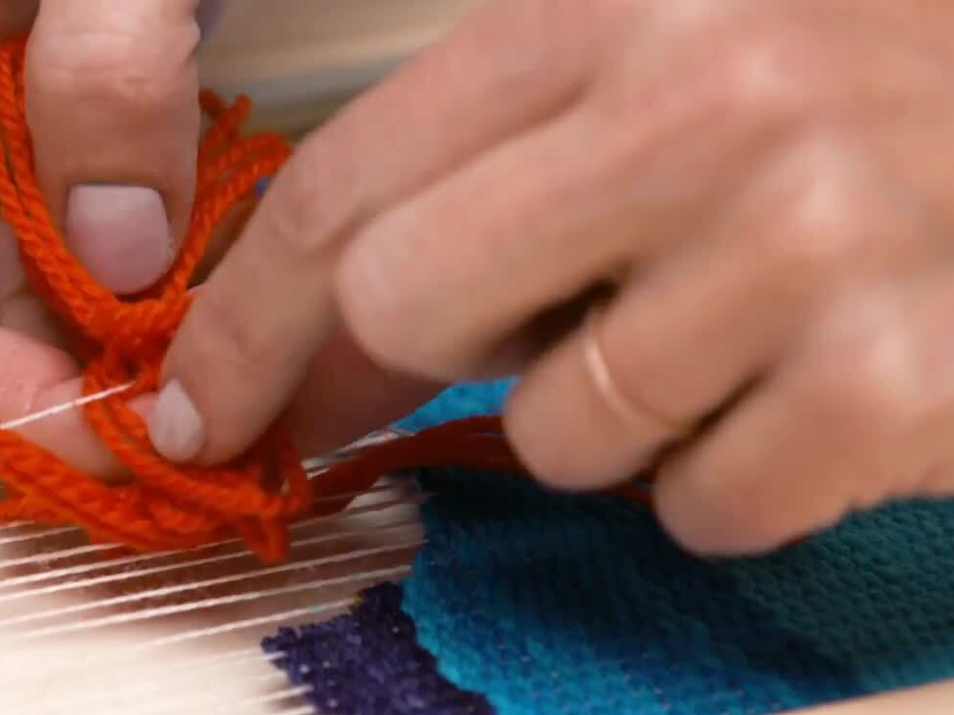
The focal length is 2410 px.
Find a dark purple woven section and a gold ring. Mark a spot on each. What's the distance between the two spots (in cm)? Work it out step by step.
Dark purple woven section: pixel (393, 695), depth ≈ 31.5 cm
Gold ring: pixel (615, 389), depth ≈ 29.0 cm
Difference in the image plane ≈ 4.6 cm
Depth difference = 31.5 - 29.0 = 2.5 cm
Distance = sqrt(difference in the image plane^2 + depth difference^2) = sqrt(4.6^2 + 2.5^2) = 5.2 cm
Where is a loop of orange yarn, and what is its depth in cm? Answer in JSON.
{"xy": [136, 369], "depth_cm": 35.5}
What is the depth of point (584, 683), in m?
0.31
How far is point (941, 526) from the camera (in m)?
0.34
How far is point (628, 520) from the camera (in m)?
0.34
